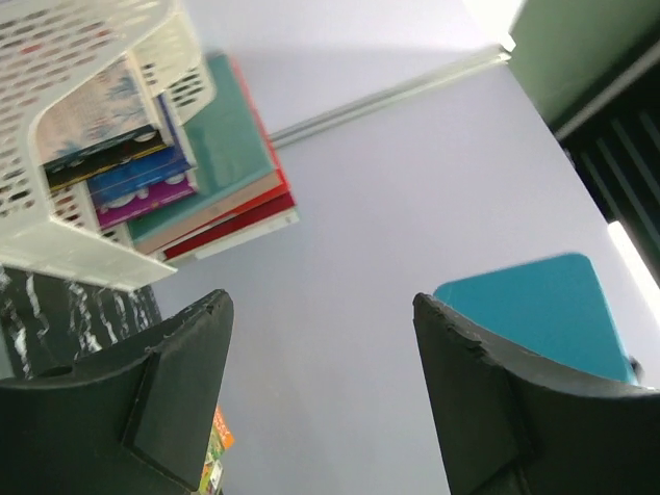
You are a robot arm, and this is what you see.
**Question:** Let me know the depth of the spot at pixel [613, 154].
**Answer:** 2.140 m

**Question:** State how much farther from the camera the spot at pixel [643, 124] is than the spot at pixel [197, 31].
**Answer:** 1.389 m

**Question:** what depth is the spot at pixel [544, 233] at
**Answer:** 0.875 m

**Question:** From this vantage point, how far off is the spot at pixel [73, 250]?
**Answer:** 0.458 m

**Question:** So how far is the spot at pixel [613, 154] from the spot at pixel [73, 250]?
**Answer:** 2.515 m

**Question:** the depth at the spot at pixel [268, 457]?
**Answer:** 0.769 m

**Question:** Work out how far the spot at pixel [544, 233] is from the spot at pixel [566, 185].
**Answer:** 0.128 m

